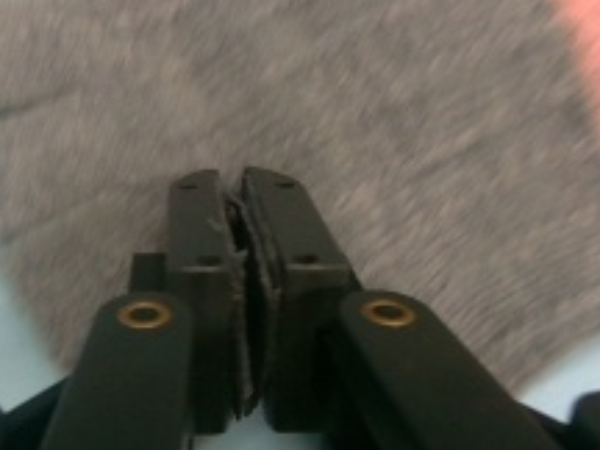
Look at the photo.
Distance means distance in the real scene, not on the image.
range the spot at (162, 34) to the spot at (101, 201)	4.6 cm
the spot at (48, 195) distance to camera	12.4 cm
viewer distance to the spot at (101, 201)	11.9 cm
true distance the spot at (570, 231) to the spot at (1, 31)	13.9 cm
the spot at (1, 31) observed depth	13.0 cm
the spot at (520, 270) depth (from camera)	14.5 cm
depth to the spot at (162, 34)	14.0 cm
